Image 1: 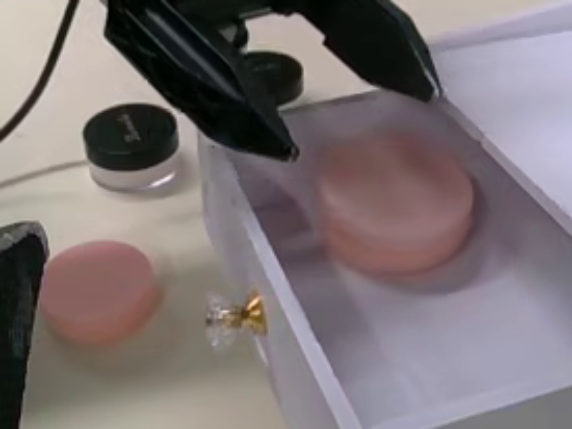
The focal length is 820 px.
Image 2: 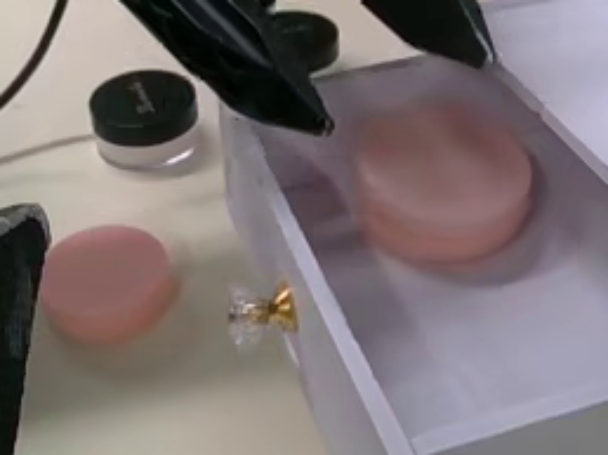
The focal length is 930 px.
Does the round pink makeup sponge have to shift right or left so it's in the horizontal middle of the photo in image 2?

right

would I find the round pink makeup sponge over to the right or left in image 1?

left

